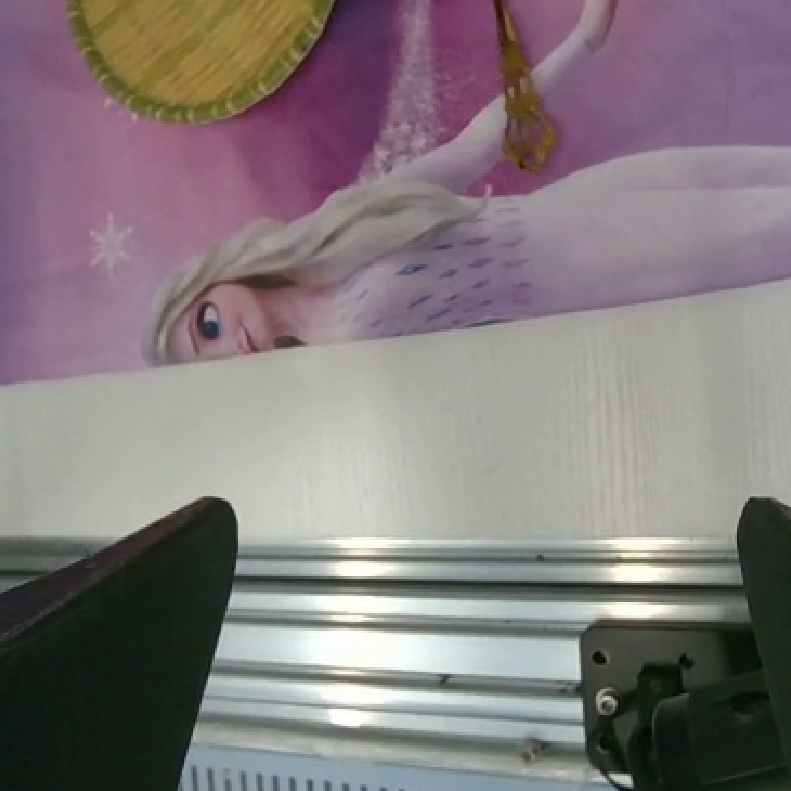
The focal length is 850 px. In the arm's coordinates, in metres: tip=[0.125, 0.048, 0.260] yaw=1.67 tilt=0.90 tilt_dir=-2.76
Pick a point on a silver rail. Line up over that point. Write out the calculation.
Silver rail: at (462, 586)
Spot straight below the gripper: (673, 423)
Gap right in the image ≈ -0.105 m
Gap up in the image ≈ -0.085 m
Image right, in the arm's axes = (cos(yaw), sin(yaw)) = (cos(1.67), sin(1.67)) = (-0.099, 0.995)
Image up, in the arm's axes = (-sin(yaw), cos(yaw)) = (-0.995, -0.099)
Move = gap right * image right + gap up * image up = -0.105 * (-0.099, 0.995) + (-0.085) * (-0.995, -0.099) = (0.095, -0.096) m
New position = tip + move = (0.125, 0.048) + (0.095, -0.096) = (0.220, -0.048) m
Length of the move = sqrt(0.095^2 + (-0.096)^2) = 0.135 m
Lined up to begin with (within 0.02 m)? 0.135 >= 0.02, so no
